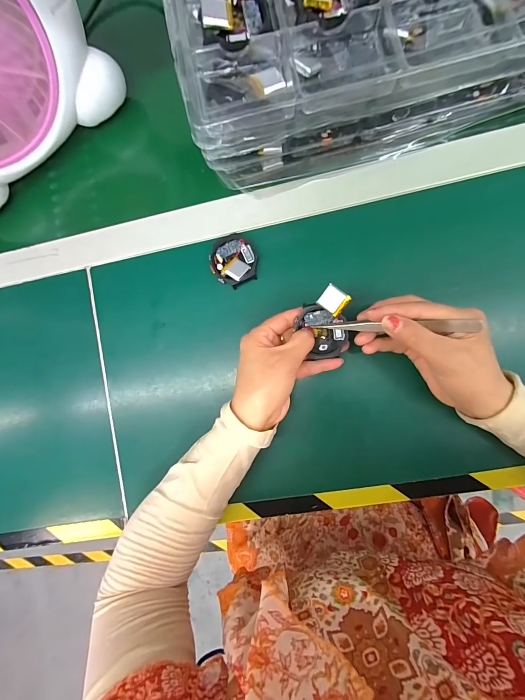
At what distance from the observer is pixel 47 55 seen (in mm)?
281

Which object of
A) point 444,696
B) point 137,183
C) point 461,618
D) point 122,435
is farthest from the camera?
point 137,183

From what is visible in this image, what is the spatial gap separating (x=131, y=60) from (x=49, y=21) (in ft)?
0.454

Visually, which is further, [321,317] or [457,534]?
[457,534]

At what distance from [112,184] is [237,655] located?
0.540 m

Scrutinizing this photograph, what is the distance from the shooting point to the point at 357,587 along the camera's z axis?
229mm

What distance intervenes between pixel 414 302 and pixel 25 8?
1.302 feet

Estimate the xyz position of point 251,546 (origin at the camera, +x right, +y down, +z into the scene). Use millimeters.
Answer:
(-16, 287, 450)

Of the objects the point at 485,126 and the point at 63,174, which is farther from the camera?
the point at 63,174

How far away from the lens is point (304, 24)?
229 millimetres

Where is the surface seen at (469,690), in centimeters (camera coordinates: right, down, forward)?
(10.0, 16.4, 14.9)

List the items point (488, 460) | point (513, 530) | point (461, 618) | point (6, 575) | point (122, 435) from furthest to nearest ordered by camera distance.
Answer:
1. point (6, 575)
2. point (513, 530)
3. point (122, 435)
4. point (488, 460)
5. point (461, 618)

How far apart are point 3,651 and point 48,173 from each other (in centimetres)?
186.4

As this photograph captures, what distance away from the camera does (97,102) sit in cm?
33.3

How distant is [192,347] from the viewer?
1.105 ft

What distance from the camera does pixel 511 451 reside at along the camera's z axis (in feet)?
0.927

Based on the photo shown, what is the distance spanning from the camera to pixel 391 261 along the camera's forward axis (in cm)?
32.7

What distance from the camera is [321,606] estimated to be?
0.222m

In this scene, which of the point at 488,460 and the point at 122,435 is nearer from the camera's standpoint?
the point at 488,460

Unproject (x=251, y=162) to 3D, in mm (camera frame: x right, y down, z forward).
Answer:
(-11, -188, 309)

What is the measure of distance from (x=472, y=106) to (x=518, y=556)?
0.400 metres

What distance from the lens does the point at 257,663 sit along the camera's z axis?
0.614 ft

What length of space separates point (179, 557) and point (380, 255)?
1.162ft
